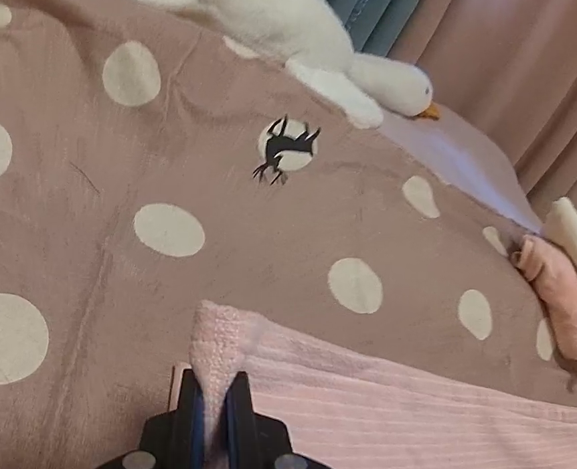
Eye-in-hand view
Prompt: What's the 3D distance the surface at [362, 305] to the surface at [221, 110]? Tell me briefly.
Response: approx 26.6 cm

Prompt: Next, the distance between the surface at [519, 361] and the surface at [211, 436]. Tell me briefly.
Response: ~55.1 cm

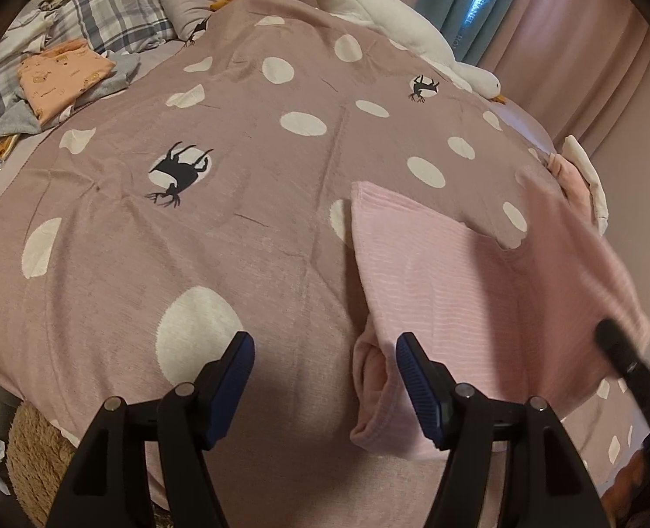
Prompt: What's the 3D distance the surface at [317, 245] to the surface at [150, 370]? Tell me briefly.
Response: approx 16.2 cm

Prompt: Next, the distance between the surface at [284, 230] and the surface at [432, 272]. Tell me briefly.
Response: ~13.5 cm

